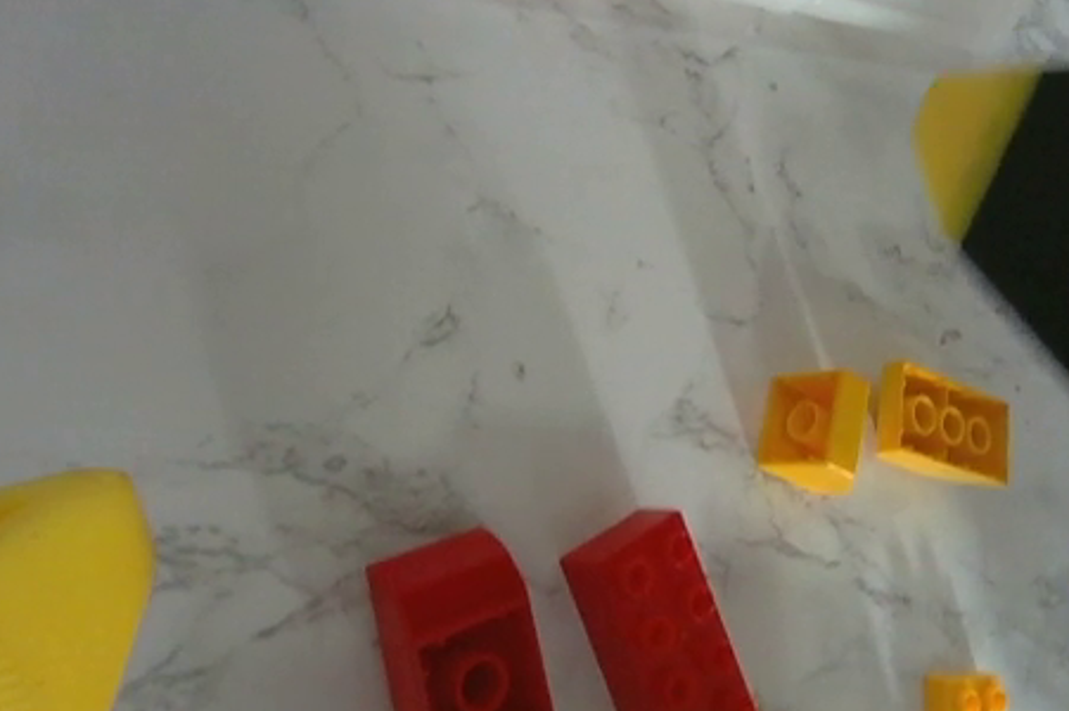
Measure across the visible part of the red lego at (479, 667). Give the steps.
True span ≈ 3.5 cm
Edge pixels: (388, 686), (539, 655)
Span in pixels = √((539 − 388)² + (686 − 655)²) = 154 px
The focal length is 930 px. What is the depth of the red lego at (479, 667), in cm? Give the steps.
Depth = focal length × true span ÷ span in pixels = 930 × 3.5 ÷ 154 = 21.1 cm
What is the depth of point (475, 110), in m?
0.271
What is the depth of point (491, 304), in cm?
26.0
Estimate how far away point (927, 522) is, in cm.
34.6
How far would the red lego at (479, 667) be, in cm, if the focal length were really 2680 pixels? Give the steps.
Depth = focal length × true span ÷ span in pixels = 2680 × 3.5 ÷ 154 = 60.9 cm
